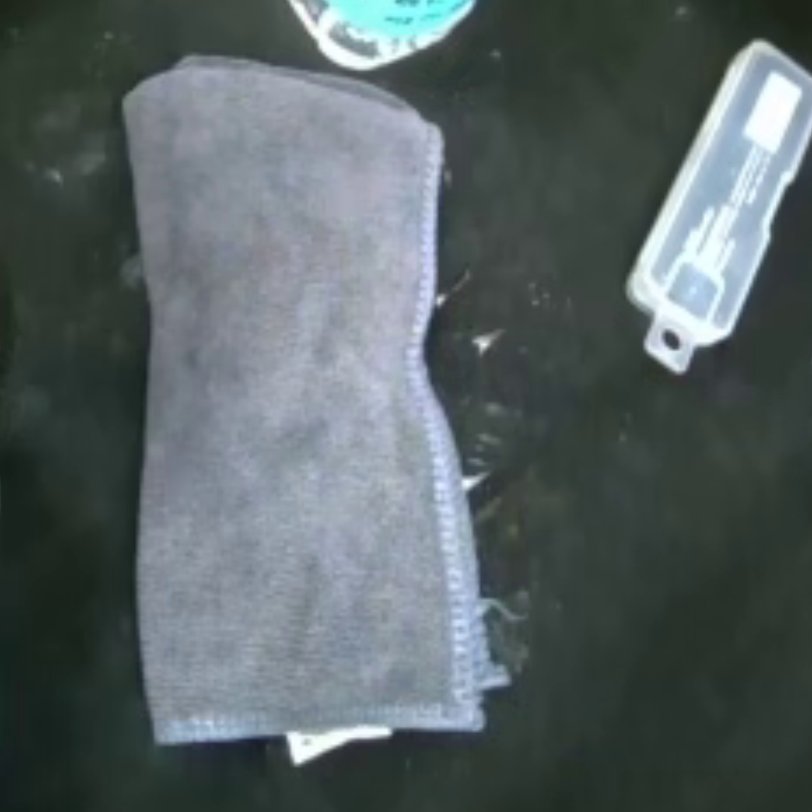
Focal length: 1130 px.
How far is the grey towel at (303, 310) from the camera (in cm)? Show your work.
Real span: about 17.4 cm
Edge pixels: (292, 70), (323, 731)
Span in the image = sqrt((323 - 292)^2 + (731 - 70)^2) = 662 px
Distance from the camera = focal length * real span / span in the image = 1130 * 17.4 / 662 = 29.7 cm
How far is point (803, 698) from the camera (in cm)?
33.9
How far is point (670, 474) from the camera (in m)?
0.35
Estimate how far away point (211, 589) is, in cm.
27.7
